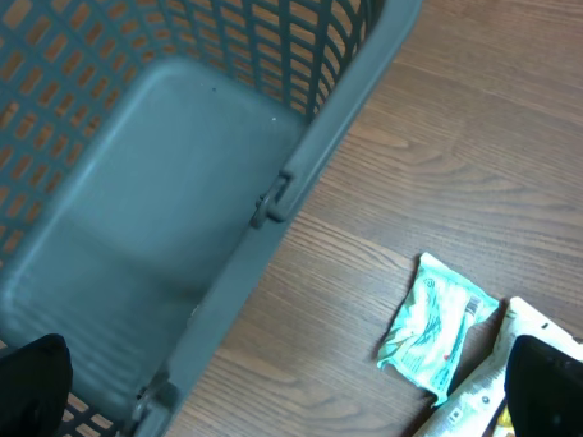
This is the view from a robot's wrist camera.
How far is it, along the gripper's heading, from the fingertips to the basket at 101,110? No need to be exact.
38 cm

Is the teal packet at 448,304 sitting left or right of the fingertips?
right

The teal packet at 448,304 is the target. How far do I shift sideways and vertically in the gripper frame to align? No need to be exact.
right by 16 cm, then down by 18 cm

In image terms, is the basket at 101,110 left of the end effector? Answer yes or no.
yes

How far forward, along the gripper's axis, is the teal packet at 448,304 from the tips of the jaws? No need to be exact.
25 cm

